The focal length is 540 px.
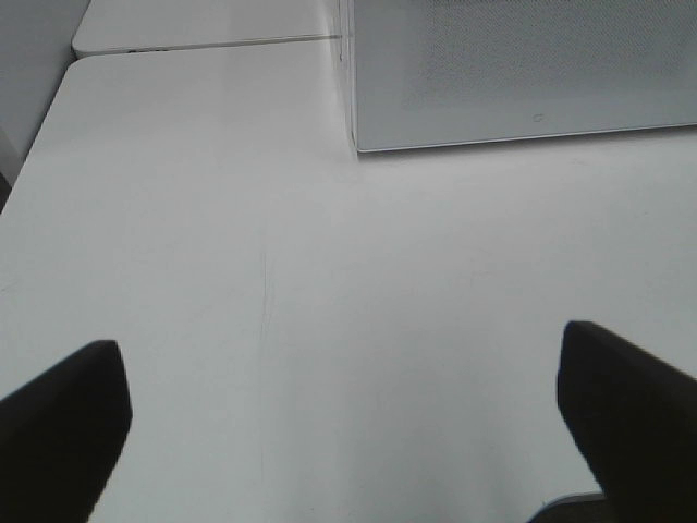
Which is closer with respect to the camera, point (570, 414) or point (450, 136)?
point (570, 414)

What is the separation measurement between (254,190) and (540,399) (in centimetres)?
32.0

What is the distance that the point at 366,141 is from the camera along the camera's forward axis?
53.2 centimetres

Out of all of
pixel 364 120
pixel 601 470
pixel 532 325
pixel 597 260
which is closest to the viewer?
pixel 601 470

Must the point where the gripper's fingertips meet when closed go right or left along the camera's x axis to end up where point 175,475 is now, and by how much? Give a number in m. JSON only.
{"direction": "left", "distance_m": 0.112}

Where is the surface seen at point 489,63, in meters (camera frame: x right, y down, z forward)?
(0.128, -0.156, 0.484)

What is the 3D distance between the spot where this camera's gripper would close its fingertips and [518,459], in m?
0.281

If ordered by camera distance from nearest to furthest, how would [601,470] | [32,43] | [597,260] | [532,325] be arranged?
[601,470] < [532,325] < [597,260] < [32,43]

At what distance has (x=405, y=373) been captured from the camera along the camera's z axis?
39.6cm

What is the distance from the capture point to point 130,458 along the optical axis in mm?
366

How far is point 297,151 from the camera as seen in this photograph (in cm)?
57.1

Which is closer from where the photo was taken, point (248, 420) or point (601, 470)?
point (601, 470)

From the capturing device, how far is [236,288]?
456mm

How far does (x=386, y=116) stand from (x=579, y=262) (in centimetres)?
21.7

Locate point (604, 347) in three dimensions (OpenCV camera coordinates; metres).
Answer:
(0.050, 0.021, 0.104)

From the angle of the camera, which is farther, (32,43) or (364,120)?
(32,43)

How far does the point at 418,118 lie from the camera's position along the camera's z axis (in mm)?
519

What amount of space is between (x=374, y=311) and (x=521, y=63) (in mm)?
260

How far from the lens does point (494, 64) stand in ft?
1.592

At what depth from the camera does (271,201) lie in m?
0.524

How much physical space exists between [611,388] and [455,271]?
356 millimetres

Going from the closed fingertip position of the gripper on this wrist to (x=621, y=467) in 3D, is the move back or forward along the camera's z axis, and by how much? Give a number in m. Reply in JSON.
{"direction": "back", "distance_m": 0.020}

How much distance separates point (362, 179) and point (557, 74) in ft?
0.669

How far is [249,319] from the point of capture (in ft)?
1.424

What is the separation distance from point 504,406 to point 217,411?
20.2 centimetres

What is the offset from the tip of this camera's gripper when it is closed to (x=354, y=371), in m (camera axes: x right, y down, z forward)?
(0.006, 0.067, 0.278)

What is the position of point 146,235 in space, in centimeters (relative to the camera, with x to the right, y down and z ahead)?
(-18.6, -0.2, 50.2)
